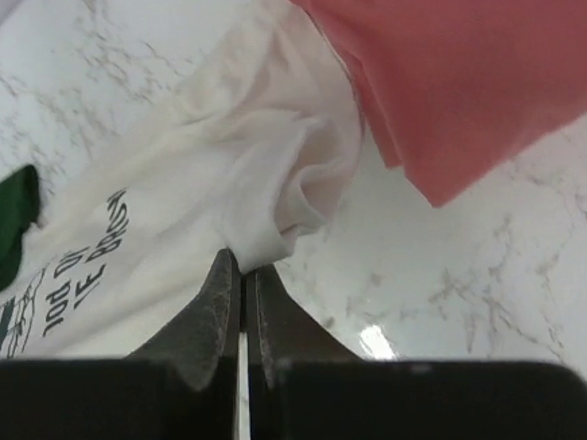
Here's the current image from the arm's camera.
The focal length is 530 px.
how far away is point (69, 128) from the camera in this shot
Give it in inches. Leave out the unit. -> 20.8
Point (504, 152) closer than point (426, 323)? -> yep
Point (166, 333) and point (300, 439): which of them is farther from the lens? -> point (166, 333)
